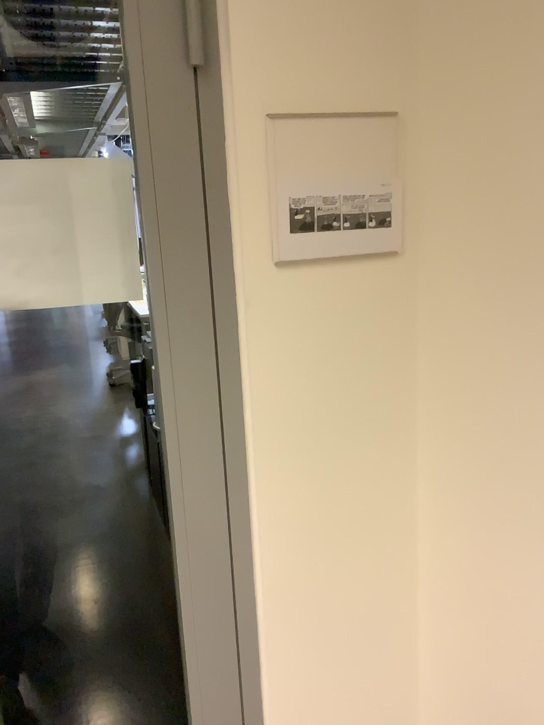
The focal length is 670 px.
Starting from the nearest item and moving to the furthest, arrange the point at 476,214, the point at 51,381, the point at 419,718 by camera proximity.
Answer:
the point at 476,214 → the point at 419,718 → the point at 51,381

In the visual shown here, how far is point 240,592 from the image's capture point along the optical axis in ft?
3.81

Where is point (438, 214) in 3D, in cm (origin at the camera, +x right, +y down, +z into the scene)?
(26, -23, 103)

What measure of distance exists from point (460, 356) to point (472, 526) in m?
0.27

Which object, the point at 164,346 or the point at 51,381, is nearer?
the point at 164,346

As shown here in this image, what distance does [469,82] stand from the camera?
92 centimetres

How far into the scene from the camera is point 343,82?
1007mm

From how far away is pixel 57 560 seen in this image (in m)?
3.09

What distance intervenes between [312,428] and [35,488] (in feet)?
4.98

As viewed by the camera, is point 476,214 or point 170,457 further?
point 170,457

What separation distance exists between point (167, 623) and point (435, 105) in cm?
222

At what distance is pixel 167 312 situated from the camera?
3.34 ft

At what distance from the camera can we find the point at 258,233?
1.01 meters

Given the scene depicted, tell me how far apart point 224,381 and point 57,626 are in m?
2.01

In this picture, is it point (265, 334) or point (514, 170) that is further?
point (265, 334)

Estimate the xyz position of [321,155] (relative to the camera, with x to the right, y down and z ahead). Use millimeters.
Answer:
(75, -314, 1019)

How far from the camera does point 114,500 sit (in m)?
3.72

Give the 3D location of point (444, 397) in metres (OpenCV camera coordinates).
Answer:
(0.28, 0.06, 1.08)

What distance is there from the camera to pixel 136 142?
0.95m

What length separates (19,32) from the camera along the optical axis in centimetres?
217

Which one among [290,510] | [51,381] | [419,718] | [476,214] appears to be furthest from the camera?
[51,381]

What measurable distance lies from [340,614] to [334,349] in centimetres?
49

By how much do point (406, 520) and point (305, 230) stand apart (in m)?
0.55
